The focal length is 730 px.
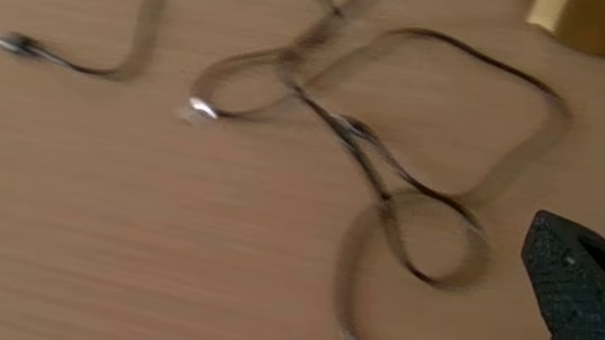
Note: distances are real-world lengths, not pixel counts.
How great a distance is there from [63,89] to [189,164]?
4.20 inches

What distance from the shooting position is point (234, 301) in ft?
1.33

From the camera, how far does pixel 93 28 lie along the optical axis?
0.52 m

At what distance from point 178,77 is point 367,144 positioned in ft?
0.44

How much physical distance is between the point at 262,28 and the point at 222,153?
113 mm

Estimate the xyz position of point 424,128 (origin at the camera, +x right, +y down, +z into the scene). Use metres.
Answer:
(0.074, -0.025, 0.484)

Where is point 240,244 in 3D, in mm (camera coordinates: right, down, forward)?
(-38, 44, 427)

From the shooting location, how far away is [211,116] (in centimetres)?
48.1

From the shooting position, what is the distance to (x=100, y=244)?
1.377ft

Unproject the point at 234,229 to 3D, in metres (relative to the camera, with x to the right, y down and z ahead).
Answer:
(-0.042, 0.035, 0.432)

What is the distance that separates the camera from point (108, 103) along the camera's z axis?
1.573 feet

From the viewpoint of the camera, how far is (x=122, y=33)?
520 mm

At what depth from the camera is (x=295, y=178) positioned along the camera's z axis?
45.6 cm

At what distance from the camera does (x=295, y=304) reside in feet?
1.34

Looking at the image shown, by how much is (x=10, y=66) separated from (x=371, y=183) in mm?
259

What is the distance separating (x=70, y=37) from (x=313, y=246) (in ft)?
0.77

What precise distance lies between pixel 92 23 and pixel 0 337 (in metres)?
0.24

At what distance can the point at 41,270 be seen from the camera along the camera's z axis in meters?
0.41
